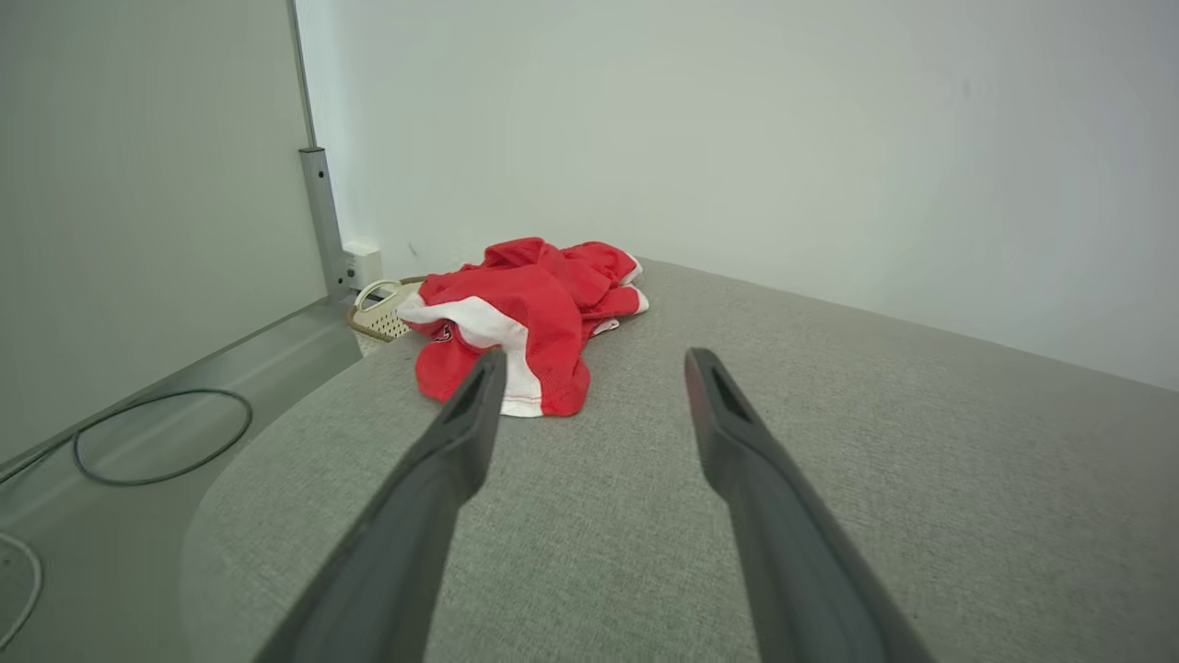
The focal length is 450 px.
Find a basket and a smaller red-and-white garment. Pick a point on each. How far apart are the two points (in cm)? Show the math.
Basket: pixel (383, 308), depth ≈ 84.7 cm
Smaller red-and-white garment: pixel (515, 312), depth ≈ 30.5 cm
Offset in the image plane ≈ 32.8 cm
Depth offset = 84.7 − 30.5 = 54.2 cm
Total distance = √(offset in the image plane² + depth offset²) = √(32.8² + 54.2²) = 63.4 cm
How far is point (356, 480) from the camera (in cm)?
25.1
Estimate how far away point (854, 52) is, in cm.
52.8
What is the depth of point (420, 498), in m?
0.070
